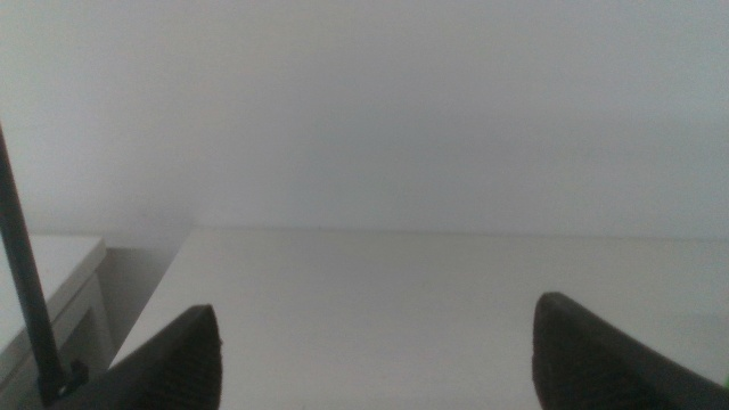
If you want to line up with the thin dark post at x=29, y=295, is it a left or a right move?
A) right
B) left
Answer: B) left
how much further forward from the gripper tips to the thin dark post at x=29, y=295
A) 11 in
B) 20 in
Answer: A) 11 in
